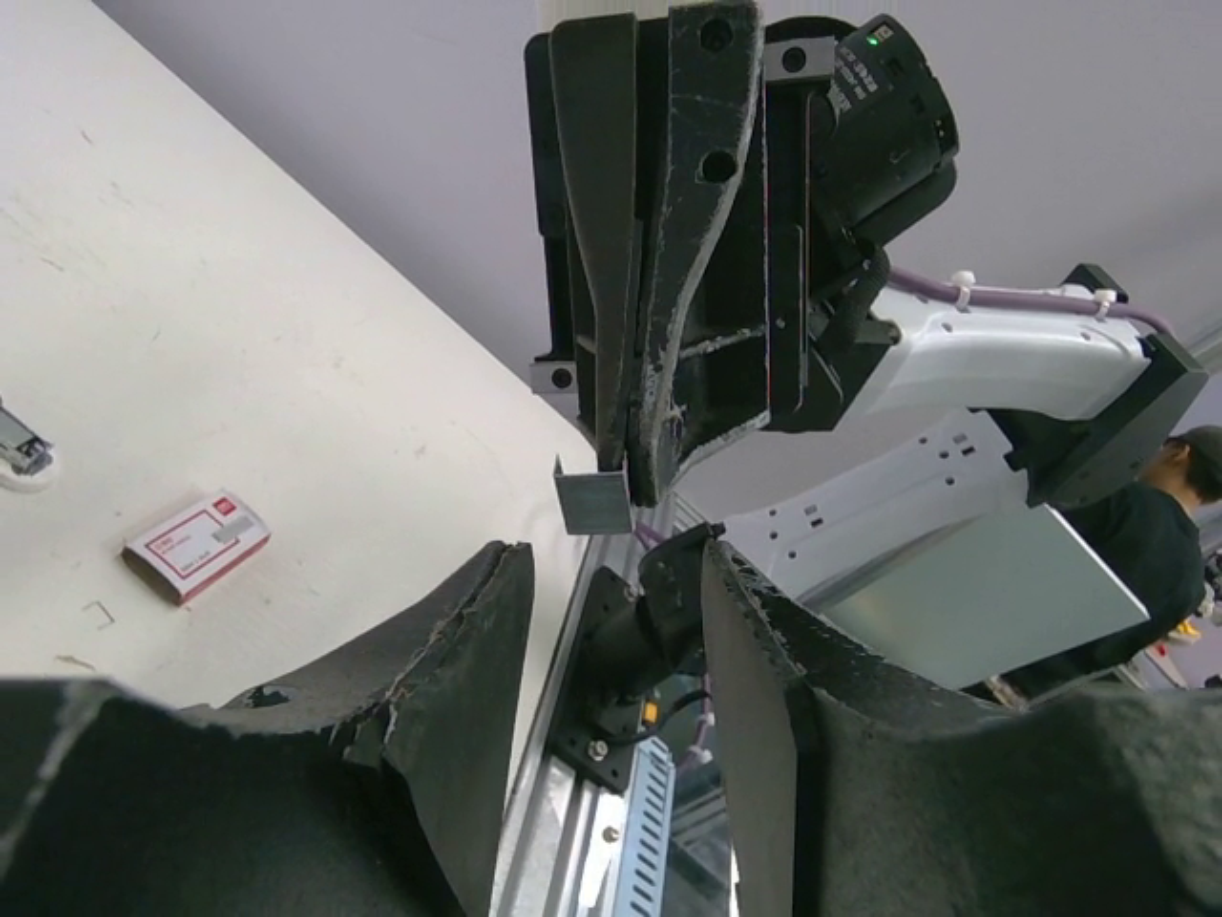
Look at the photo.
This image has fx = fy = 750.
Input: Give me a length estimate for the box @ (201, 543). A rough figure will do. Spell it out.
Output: seven centimetres
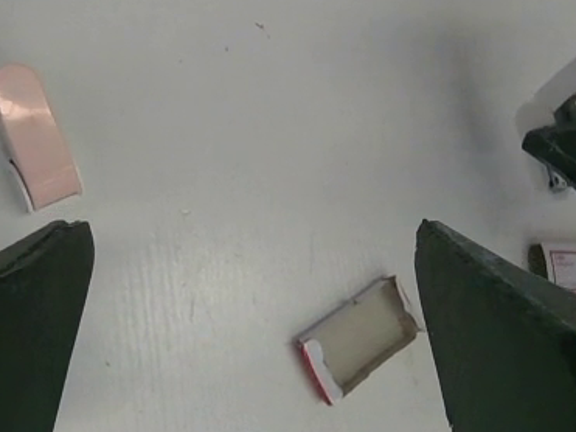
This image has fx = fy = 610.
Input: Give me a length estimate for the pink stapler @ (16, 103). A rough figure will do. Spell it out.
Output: six centimetres
